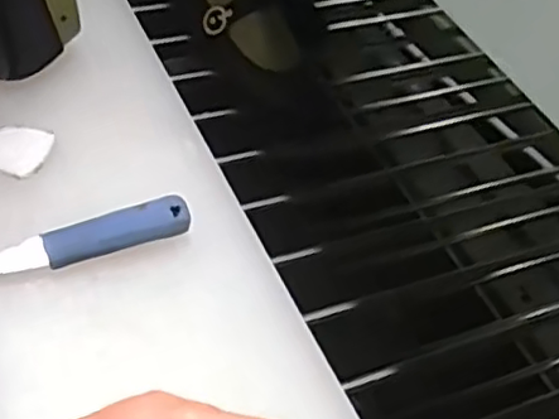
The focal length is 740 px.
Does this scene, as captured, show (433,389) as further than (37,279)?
Yes

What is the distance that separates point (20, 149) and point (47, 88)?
0.076 metres

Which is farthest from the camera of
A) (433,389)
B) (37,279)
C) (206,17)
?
(206,17)

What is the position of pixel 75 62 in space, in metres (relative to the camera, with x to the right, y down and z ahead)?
(-0.186, -0.135, 0.658)

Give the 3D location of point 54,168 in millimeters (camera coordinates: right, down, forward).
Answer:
(-185, -34, 591)

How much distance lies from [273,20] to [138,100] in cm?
21.1

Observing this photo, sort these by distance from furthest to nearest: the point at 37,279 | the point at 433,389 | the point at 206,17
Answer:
the point at 206,17 > the point at 433,389 > the point at 37,279

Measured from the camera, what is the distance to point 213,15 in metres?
0.776

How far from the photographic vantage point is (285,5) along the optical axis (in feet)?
2.559

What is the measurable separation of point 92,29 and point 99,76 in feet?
0.145

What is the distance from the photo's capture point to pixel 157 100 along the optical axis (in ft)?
2.088

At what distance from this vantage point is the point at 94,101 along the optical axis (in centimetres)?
64.1

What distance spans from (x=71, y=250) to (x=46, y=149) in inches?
4.66

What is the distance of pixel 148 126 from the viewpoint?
2.093 feet

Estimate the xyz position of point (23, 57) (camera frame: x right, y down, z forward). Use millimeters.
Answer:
(-253, -151, 708)

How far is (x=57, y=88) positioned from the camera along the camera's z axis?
0.644m

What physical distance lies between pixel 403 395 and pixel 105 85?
36.3 centimetres

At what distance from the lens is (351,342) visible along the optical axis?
62.0 cm

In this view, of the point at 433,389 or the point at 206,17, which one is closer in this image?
the point at 433,389

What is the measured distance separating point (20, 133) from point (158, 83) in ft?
0.411

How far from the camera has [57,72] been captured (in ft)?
2.130

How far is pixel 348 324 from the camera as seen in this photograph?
0.630m

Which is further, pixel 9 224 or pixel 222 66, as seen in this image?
pixel 222 66
